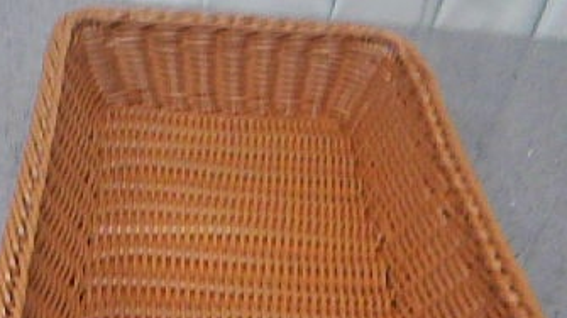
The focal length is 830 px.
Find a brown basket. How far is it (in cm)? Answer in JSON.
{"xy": [251, 178], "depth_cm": 52.5}
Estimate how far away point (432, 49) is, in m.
0.715
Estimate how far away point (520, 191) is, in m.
0.564
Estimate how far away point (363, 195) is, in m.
0.522
